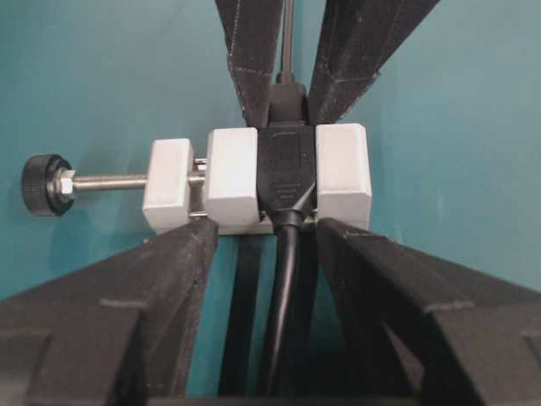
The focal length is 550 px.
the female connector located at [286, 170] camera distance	6.0 in
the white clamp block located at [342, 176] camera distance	5.9 in
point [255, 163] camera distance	6.1 in
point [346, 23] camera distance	5.4 in
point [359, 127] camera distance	6.2 in
